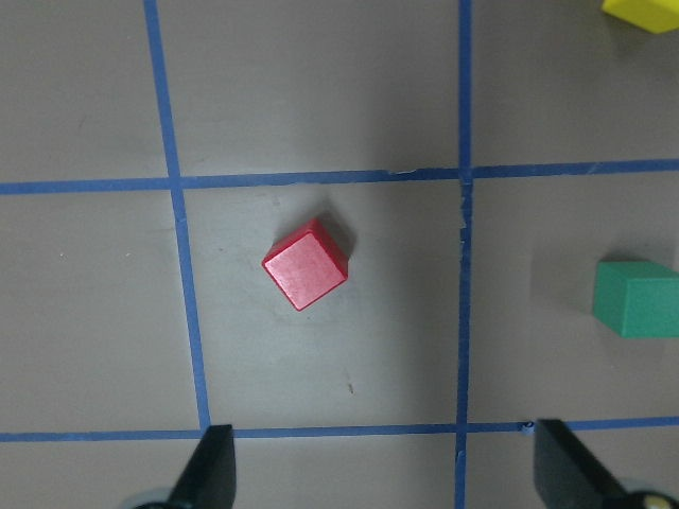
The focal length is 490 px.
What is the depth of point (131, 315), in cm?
43.7
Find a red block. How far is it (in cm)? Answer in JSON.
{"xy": [308, 265], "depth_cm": 37.4}
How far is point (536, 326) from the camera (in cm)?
43.7
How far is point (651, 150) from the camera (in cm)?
39.8
